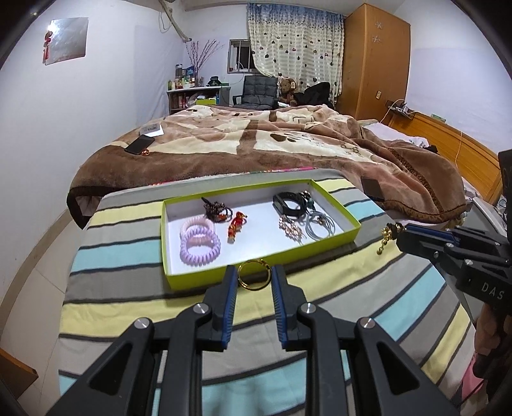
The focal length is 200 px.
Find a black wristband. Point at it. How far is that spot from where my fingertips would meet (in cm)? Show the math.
Where the fingertips would meet: pixel (253, 271), depth ≈ 13.1 cm
Black wristband: pixel (278, 200), depth ≈ 33.0 cm
Ahead = object depth − fingertip depth = 33.0 − 13.1 = 19.9 cm
Right of the fingertips ≈ 4.2 cm
Down from the fingertips ≈ -6.8 cm
Distance = √(ahead² + right² + down²) = √(19.9² + 4.2² + (-6.8)²) = 21.4 cm
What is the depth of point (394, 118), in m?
1.41
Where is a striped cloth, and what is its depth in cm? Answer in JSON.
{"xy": [118, 283], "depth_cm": 19.8}
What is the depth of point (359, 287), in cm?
22.1
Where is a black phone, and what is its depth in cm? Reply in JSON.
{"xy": [141, 143], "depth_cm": 70.8}
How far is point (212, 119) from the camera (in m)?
1.01
